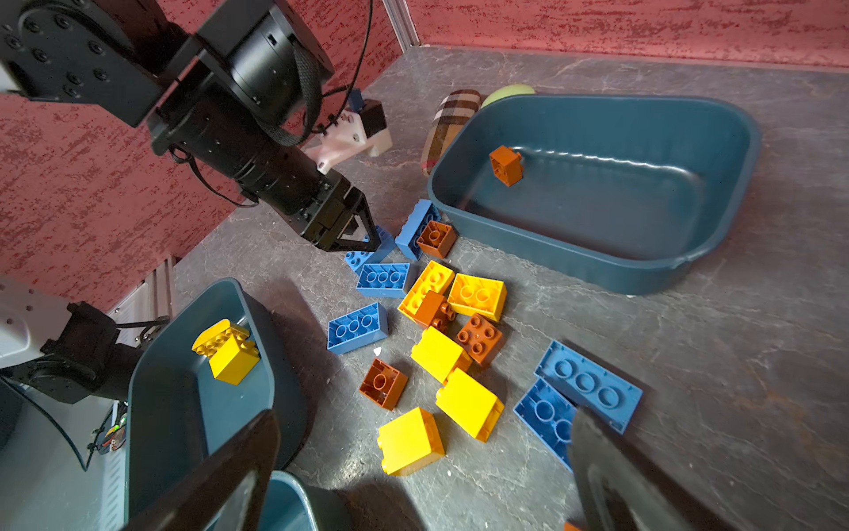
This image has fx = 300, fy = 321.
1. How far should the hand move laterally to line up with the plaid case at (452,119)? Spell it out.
two inches right
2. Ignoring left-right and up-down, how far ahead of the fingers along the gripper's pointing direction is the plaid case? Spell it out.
sixteen inches
